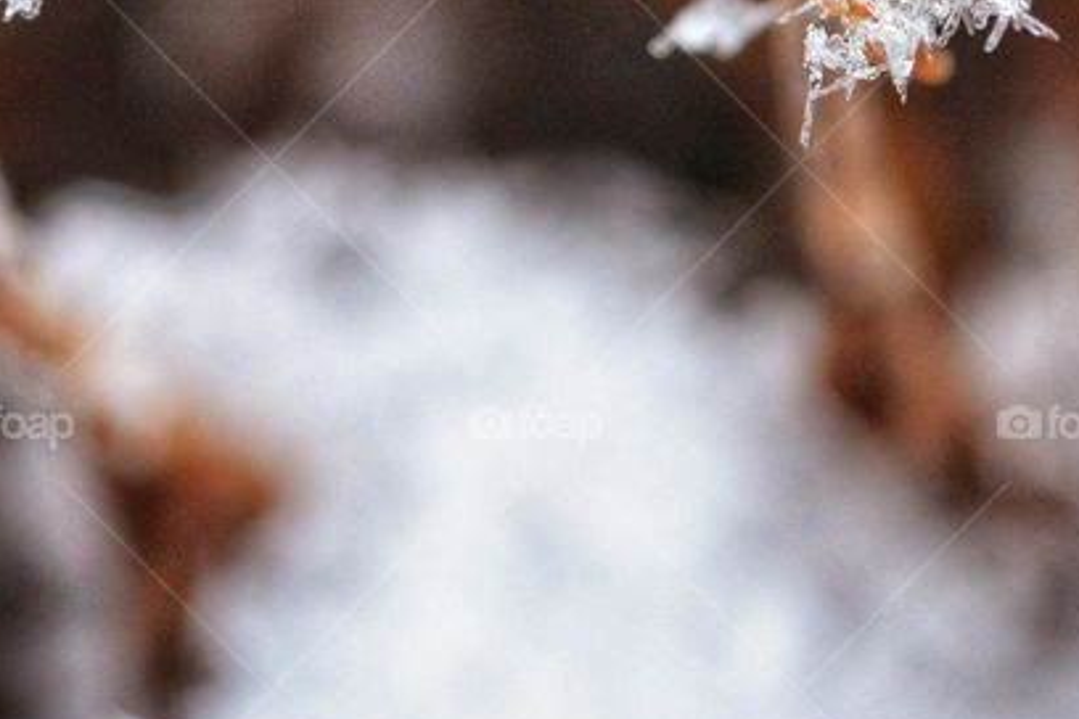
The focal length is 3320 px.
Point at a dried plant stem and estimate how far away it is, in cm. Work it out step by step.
Pixel: (881, 292)
Edge pixels: (797, 43), (950, 492)
Span in pixels = sqrt((950 - 797)^2 + (492 - 43)^2) = 474 px
Physical span ≈ 1.1 cm
Depth = focal length * physical span / span in pixels = 3320 * 1.1 / 474 = 7.7 cm
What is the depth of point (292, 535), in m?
0.08
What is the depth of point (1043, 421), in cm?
8.1
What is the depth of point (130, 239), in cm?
8.2
